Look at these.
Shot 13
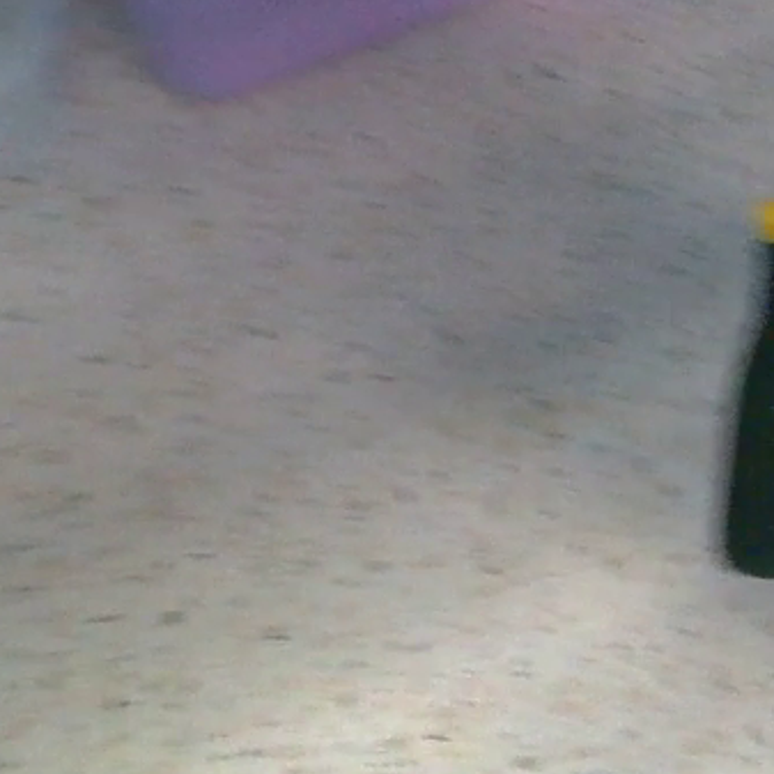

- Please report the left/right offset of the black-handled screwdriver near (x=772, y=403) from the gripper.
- Right 6.7 cm.
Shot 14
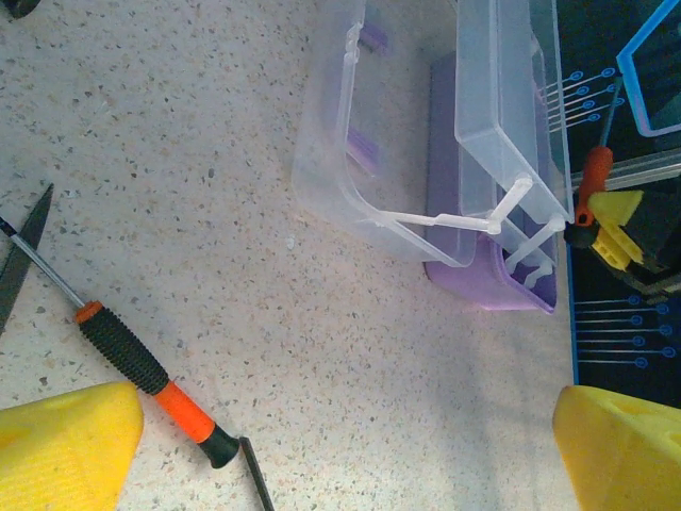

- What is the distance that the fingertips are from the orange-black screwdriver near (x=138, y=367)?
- 11.3 cm.
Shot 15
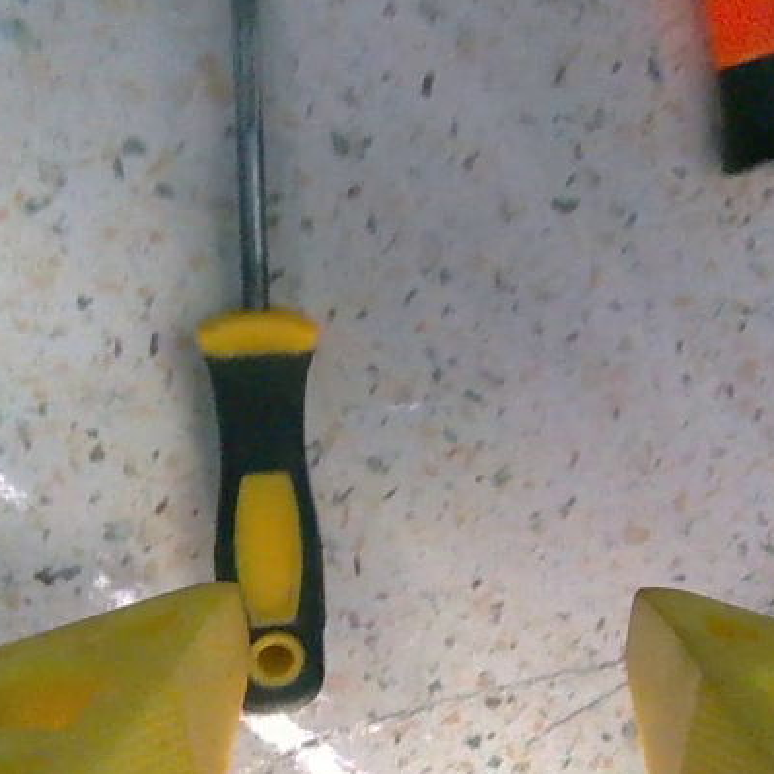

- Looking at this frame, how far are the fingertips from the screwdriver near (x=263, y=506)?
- 3.0 cm.
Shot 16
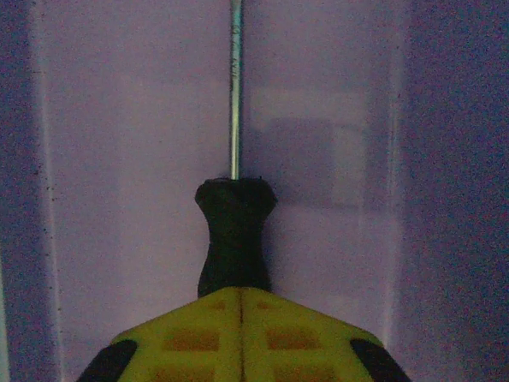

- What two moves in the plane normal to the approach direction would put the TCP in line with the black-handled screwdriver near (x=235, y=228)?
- Left 0.2 cm and up 1.4 cm.
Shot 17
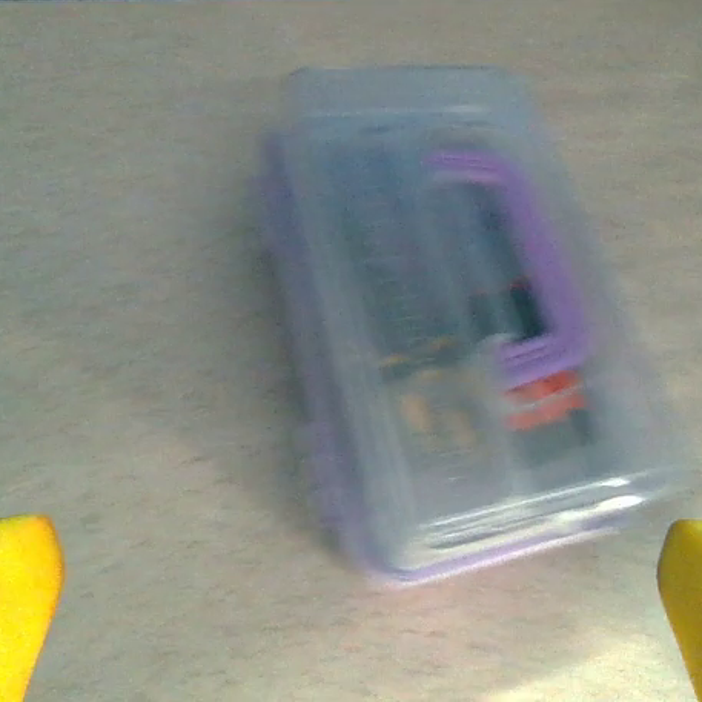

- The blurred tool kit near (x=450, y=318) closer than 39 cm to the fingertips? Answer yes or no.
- Yes.
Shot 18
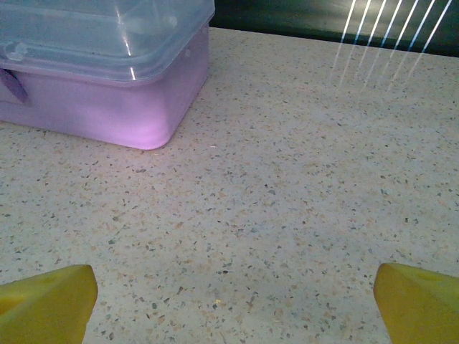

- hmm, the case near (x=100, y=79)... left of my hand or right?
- Left.
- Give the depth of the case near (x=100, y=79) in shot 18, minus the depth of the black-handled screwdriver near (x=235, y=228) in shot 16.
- 7.4 cm.
